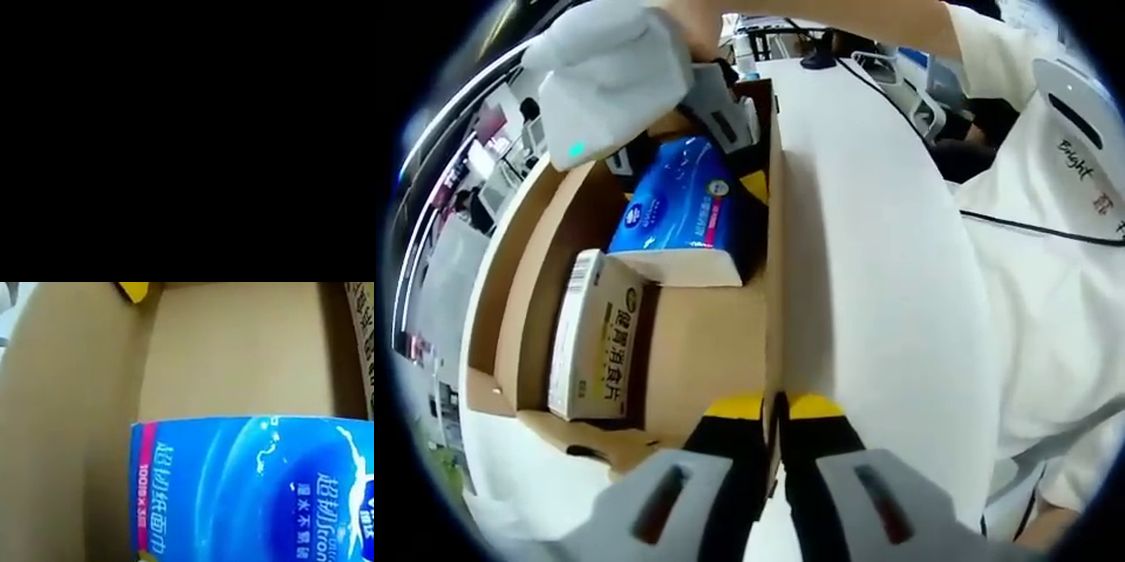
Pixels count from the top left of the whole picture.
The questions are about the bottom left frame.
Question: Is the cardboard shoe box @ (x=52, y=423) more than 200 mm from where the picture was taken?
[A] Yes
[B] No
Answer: B

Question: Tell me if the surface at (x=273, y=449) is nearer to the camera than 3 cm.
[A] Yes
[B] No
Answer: B

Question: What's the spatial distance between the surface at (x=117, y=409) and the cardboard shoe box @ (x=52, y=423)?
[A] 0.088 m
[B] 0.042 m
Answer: B

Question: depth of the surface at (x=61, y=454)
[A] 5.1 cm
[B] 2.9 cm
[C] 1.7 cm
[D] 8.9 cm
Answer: D

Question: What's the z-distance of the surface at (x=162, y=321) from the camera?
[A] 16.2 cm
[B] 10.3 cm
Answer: A

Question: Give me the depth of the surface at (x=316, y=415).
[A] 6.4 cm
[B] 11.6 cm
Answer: B

